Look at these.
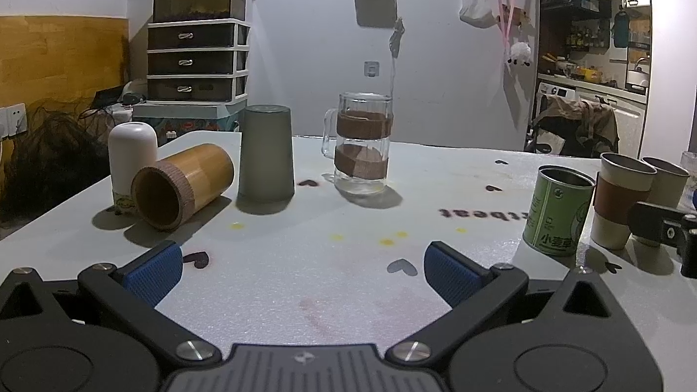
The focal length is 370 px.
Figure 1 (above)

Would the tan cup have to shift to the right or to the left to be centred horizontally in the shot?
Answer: Right
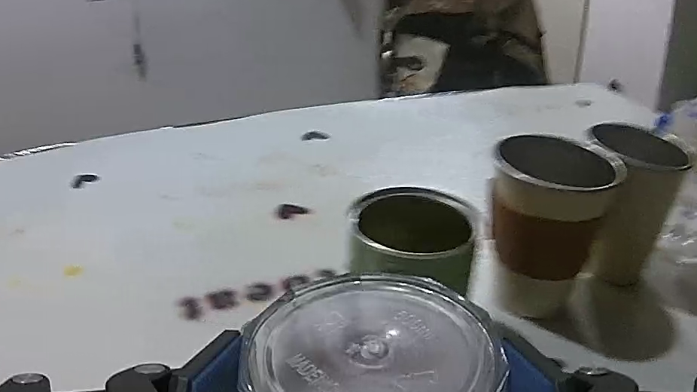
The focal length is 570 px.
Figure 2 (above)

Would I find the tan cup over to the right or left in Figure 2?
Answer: Right
